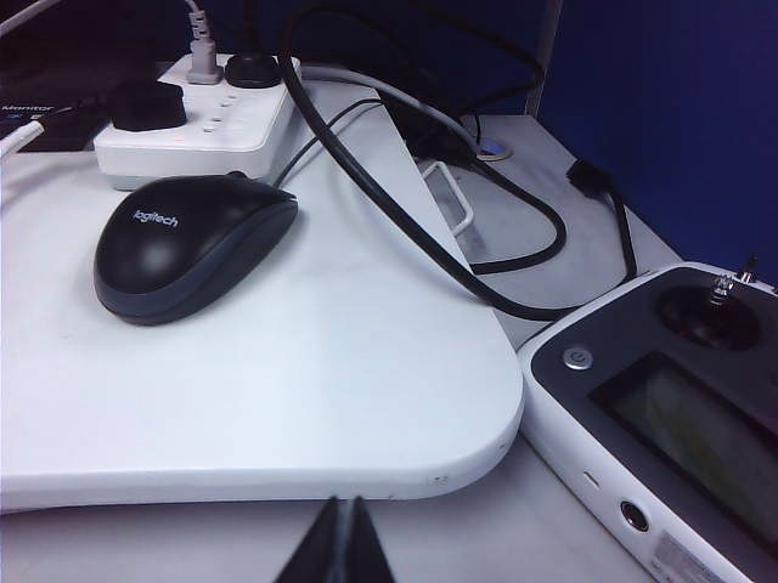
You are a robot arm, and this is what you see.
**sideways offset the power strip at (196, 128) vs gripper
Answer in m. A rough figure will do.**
left by 0.11 m

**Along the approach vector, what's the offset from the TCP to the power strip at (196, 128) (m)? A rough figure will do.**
about 0.25 m

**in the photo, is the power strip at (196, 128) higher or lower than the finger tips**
higher

